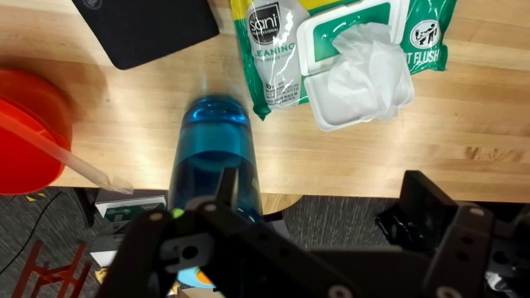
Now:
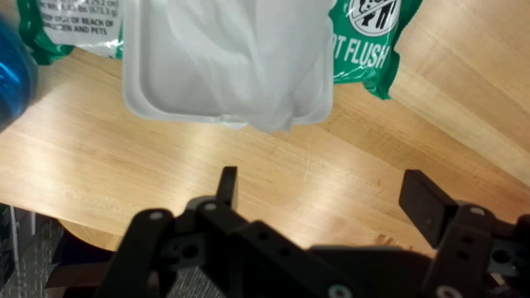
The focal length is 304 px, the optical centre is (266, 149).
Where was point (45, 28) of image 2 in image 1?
[269, 105]
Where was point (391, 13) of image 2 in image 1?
[435, 35]
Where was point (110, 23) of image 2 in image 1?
[296, 93]
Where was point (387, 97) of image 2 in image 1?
[445, 69]
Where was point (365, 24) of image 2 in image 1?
[421, 44]
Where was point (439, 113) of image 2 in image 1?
[487, 57]
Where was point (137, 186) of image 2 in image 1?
[300, 163]
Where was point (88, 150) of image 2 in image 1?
[273, 151]
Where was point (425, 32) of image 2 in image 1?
[461, 17]
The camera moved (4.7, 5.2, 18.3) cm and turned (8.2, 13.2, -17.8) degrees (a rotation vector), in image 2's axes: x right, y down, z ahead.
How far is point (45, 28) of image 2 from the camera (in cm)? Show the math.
Match in image 1: (269, 105)
Lens distortion: small
Corrected for the turn = (269, 105) rotated by (-8.2, -13.2, 17.8) degrees = (206, 140)
Parallax in x = 206 - 45 = 161 px
Pixels from centre = 206 - 266 = -60 px
Depth = (focal length * move right - pixels from centre * move ahead) / parallax = (304 * 4.7 - (-60) * 18.3) / 161 = (1428.8 - (-1098)) / 161 = 2526.8 / 161 = 15.7 cm
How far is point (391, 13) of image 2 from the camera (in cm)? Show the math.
Match in image 1: (435, 35)
Lens distortion: small
Corrected for the turn = (435, 35) rotated by (-8.2, -13.2, 17.8) degrees = (366, 130)
Parallax in y = 130 - 13 = 117 px
Pixels from centre = 130 - 149 = -19 px
Depth = (focal length * move down - pixels from centre * move ahead) / parallax = (304 * 5.2 - (-19) * 18.3) / 117 = (1580.8 - (-347.7)) / 117 = 1928.5 / 117 = 16.5 cm
